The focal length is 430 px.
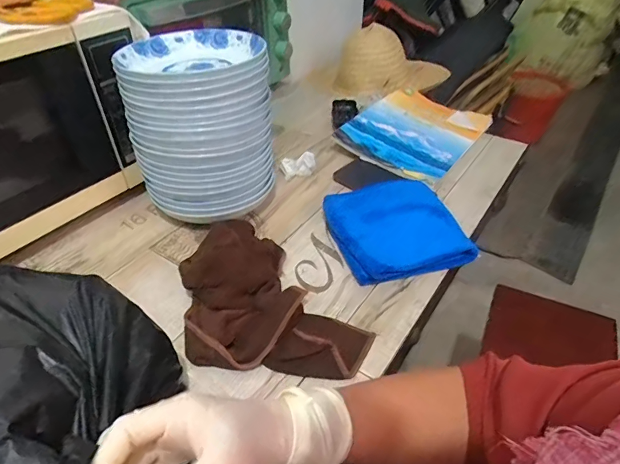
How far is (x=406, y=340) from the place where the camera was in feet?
1.615

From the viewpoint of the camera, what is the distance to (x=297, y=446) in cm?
29.4

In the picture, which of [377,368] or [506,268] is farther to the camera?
[506,268]

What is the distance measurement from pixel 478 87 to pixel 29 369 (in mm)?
1983

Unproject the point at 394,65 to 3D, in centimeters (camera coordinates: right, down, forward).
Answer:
(21.5, -42.3, 107.8)

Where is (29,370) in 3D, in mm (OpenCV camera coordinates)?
(-183, 90, 277)

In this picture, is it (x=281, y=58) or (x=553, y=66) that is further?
(x=553, y=66)

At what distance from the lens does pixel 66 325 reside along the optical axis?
0.339 metres

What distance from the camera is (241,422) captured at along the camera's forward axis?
0.271 meters

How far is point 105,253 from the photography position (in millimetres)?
607

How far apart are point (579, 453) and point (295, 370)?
0.272 metres

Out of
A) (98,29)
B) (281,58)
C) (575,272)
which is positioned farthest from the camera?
(575,272)

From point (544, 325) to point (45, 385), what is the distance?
37.49 inches

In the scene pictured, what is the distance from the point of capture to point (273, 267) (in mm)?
545

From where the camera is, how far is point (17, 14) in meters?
0.516

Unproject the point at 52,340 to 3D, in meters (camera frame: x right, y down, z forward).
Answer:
(-0.194, 0.081, 0.321)

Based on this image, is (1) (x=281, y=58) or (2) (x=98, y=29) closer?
(2) (x=98, y=29)

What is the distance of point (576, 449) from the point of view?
238mm

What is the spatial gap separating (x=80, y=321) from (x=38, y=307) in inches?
1.55

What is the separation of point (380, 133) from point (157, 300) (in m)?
0.497

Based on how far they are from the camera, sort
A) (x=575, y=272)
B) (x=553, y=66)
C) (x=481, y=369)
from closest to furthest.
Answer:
(x=481, y=369) < (x=575, y=272) < (x=553, y=66)

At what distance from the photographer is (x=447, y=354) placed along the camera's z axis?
1418 mm

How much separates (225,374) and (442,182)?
1.515 feet
